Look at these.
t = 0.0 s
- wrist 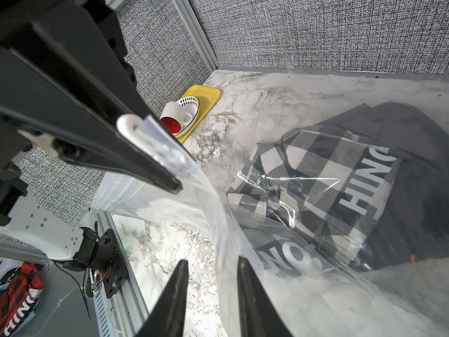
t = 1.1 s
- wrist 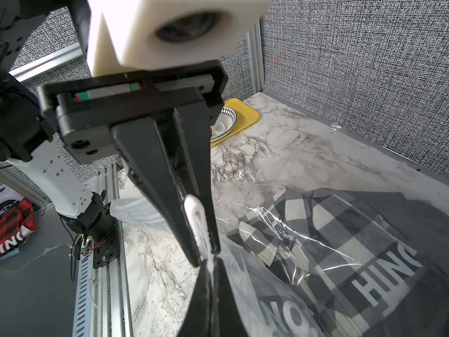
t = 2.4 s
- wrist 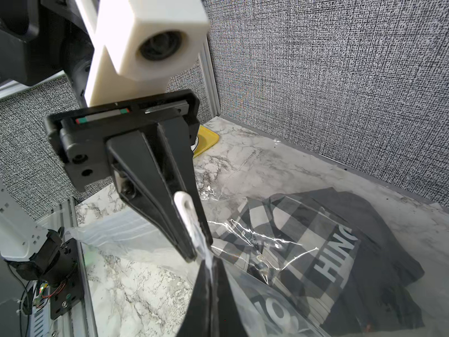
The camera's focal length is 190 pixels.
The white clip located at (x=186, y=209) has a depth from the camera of one hundred nineteen millimetres.
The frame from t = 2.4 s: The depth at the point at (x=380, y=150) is five hundred twenty-seven millimetres.
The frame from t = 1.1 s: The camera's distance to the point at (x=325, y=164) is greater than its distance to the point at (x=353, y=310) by two hundred twelve millimetres.
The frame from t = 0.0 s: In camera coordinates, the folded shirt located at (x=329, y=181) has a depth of three hundred eleven millimetres.
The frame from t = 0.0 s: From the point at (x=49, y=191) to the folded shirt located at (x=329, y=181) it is nine hundred millimetres.
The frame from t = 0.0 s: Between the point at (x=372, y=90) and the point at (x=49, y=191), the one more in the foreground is the point at (x=372, y=90).
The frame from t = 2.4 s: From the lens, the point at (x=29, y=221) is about three hundred ninety millimetres away.
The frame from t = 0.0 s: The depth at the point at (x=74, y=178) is seven hundred six millimetres.
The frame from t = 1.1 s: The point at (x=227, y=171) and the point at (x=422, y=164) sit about four hundred ninety-three millimetres from each other.
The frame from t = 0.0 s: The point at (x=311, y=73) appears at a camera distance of five hundred seventy-two millimetres.
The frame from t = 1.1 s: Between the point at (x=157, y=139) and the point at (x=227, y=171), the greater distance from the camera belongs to the point at (x=227, y=171).
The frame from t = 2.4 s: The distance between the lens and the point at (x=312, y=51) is five hundred thirty-two millimetres.
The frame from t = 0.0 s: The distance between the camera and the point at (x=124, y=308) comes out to four hundred fifty-one millimetres.
